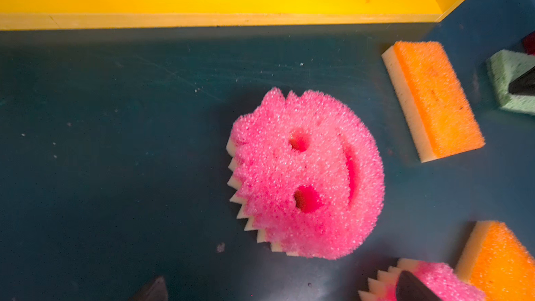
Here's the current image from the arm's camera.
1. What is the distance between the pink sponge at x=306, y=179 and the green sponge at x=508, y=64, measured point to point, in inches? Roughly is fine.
I get 13 inches.
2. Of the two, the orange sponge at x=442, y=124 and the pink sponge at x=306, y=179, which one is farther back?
The farther one is the orange sponge.
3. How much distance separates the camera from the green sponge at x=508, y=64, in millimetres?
Close to 292 millimetres.
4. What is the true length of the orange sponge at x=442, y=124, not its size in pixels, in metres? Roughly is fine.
Roughly 0.11 metres.
